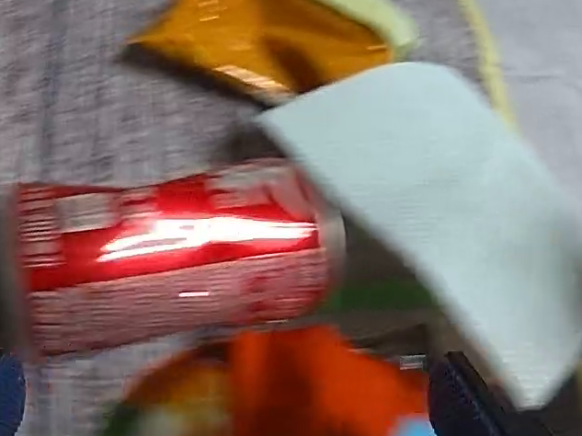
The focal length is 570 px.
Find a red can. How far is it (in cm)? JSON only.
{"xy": [174, 256], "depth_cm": 14.9}
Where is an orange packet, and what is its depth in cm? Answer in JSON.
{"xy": [256, 35], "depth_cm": 23.4}
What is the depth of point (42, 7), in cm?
24.4
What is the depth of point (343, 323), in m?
0.18
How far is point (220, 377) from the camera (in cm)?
16.8
